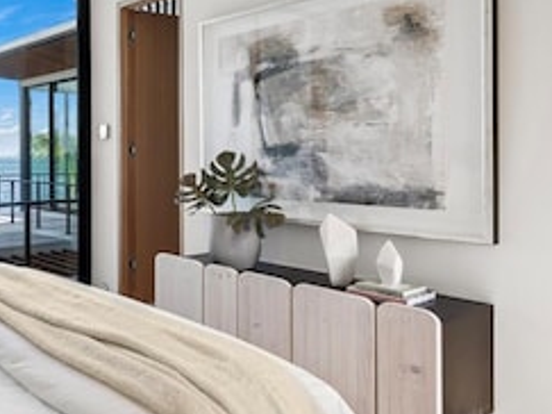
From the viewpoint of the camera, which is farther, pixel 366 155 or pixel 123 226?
pixel 123 226

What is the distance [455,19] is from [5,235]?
389 centimetres

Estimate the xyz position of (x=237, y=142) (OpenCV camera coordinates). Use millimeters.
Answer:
(-242, -373, 3827)

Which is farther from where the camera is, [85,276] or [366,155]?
[85,276]

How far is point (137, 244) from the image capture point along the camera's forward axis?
4.87 metres

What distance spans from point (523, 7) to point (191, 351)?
1966mm

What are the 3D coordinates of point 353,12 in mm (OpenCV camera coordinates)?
(347, -922, 3216)

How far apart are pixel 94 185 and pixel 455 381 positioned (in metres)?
3.33

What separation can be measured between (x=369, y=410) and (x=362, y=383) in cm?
11

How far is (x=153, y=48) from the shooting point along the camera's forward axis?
195 inches

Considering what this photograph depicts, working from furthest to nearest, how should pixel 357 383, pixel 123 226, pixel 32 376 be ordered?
pixel 123 226
pixel 357 383
pixel 32 376

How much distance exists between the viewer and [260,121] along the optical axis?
3.68 meters

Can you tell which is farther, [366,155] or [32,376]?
[366,155]

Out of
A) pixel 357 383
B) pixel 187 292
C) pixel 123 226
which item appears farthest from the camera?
pixel 123 226

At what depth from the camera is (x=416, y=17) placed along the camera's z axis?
9.83 ft

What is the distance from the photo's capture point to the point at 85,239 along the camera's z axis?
5.08 m

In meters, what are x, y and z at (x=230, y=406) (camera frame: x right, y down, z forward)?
(-0.10, 0.42, 1.40)

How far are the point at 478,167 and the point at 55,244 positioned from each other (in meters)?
3.71

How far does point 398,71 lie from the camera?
3.07 metres

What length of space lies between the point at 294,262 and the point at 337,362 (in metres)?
0.92

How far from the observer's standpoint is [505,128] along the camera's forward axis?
2803mm

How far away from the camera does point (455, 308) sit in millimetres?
2764

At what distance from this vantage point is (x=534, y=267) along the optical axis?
9.00ft
